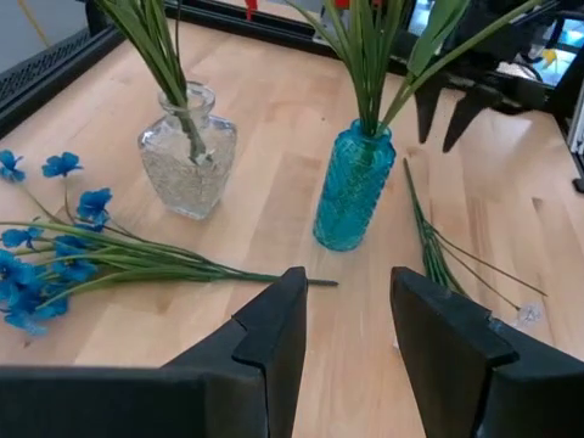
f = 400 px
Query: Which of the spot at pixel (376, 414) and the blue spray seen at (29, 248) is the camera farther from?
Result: The blue spray seen at (29, 248)
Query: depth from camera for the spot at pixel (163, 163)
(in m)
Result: ~0.352 m
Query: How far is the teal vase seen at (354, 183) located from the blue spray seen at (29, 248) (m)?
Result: ~0.287 m
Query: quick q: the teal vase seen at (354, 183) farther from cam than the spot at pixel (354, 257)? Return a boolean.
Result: False
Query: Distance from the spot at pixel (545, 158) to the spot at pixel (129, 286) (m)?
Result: ~0.599 m
